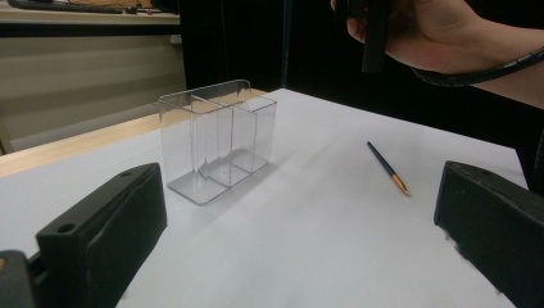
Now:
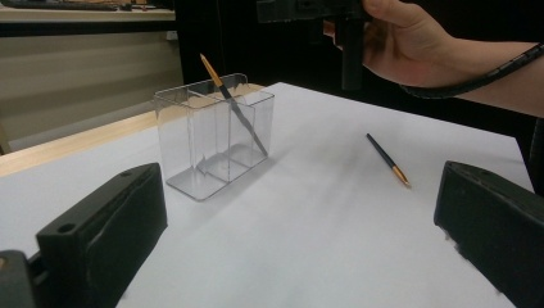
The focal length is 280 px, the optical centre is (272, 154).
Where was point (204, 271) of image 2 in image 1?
[203, 275]
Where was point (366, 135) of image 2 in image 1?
[367, 143]
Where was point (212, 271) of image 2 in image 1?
[211, 276]
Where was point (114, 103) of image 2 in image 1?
[117, 105]
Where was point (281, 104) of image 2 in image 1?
[283, 111]
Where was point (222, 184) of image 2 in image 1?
[223, 188]
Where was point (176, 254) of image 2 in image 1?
[175, 258]
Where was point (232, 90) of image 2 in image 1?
[235, 95]
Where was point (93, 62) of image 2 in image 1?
[97, 63]
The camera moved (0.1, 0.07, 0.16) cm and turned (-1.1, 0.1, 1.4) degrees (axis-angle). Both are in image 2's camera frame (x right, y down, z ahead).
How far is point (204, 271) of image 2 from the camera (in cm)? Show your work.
Match in image 1: (203, 275)
Lens distortion: small
With the camera's turn undone = (203, 275) rotated by (1.1, -0.1, -1.4) degrees = (206, 270)
Disparity in x = 206 - 204 = 2 px, too small to triangulate
Depth by eye ~ 21.3 cm
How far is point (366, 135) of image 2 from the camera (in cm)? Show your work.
Match in image 1: (367, 143)
Lens distortion: small
With the camera's turn undone = (367, 143) rotated by (1.1, -0.1, -1.4) degrees = (366, 135)
Disparity in x = 366 - 366 = 0 px, too small to triangulate
Depth by eye ~ 46.3 cm
